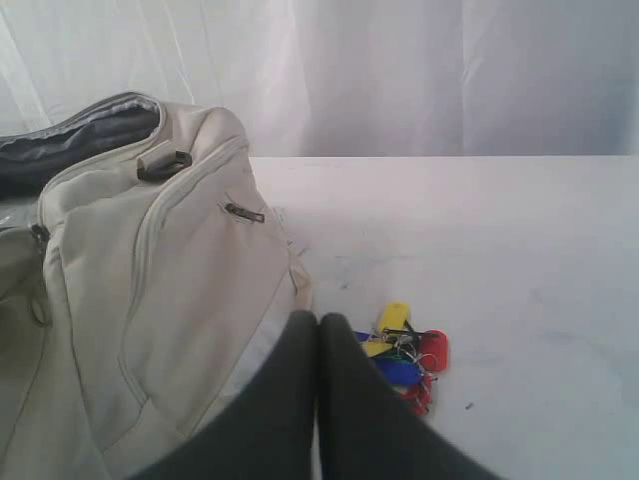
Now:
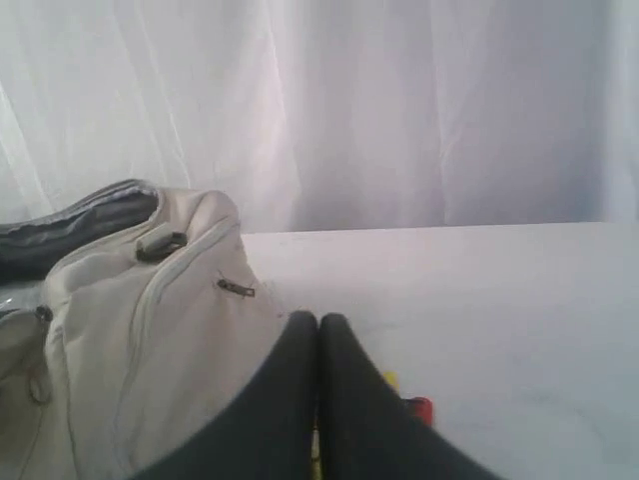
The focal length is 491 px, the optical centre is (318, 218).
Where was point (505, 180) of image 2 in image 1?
[531, 107]
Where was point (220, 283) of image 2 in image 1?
[227, 207]
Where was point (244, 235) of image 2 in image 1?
[252, 158]
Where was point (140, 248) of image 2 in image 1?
[141, 167]
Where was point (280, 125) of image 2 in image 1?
[291, 40]
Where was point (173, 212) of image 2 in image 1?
[175, 129]
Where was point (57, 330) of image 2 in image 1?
[54, 251]
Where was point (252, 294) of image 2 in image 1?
[261, 220]
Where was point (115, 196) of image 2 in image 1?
[113, 110]
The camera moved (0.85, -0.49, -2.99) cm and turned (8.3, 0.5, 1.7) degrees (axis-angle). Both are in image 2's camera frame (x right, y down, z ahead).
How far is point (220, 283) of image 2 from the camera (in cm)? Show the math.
In image 1: (227, 207)
Lens distortion: small
Without the rotation = (227, 207) rotated by (-8.3, -0.5, -1.7) degrees = (223, 281)
Shift in x = 223 - 220 = 3 px, too small to triangulate
Estimated depth ~ 45.6 cm
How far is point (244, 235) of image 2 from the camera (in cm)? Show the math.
In image 1: (252, 158)
Lens distortion: small
Without the rotation = (252, 158) rotated by (-8.3, -0.5, -1.7) degrees = (247, 231)
Shift in y = 231 - 235 = -4 px, too small to triangulate
Estimated depth ~ 90.5 cm
